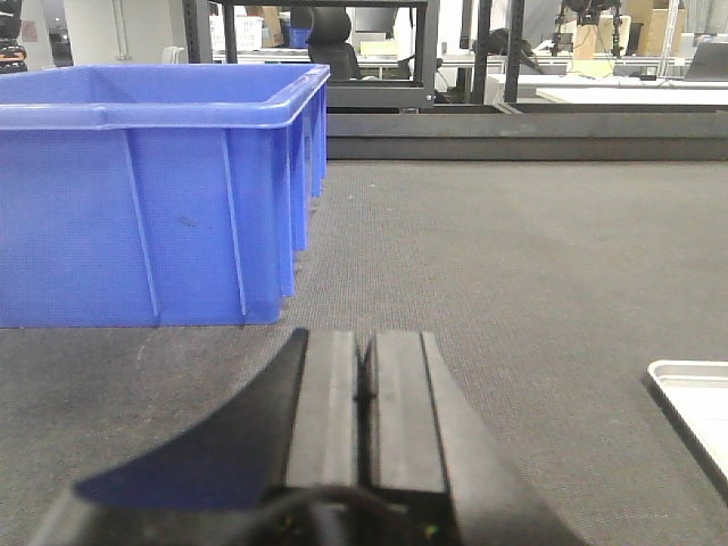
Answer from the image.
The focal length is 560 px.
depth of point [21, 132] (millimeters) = 371
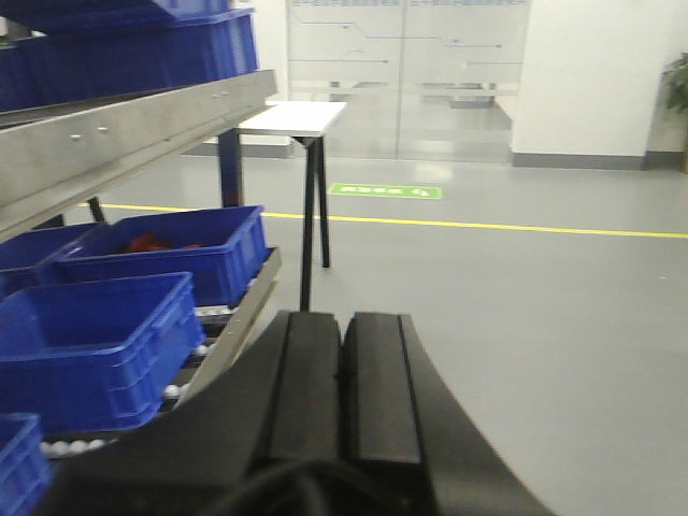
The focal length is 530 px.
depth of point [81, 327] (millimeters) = 1295
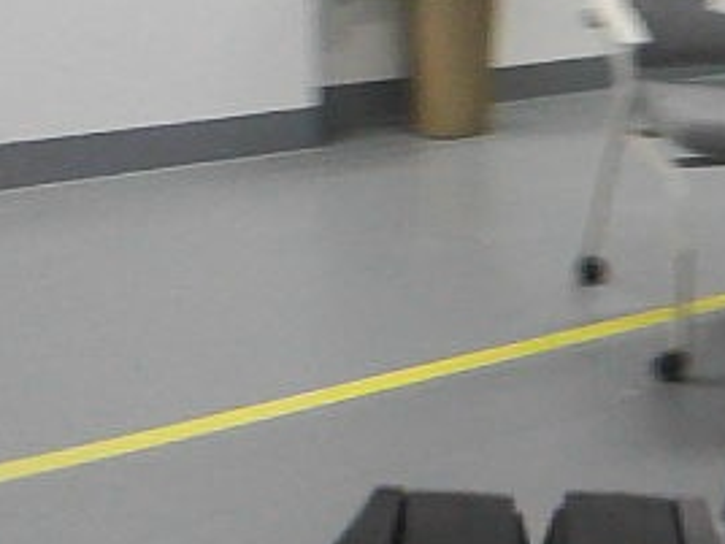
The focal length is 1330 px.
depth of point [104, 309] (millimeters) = 2735
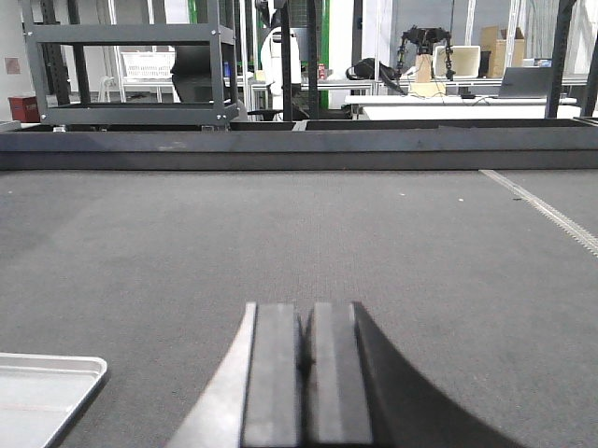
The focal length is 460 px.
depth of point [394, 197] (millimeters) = 756
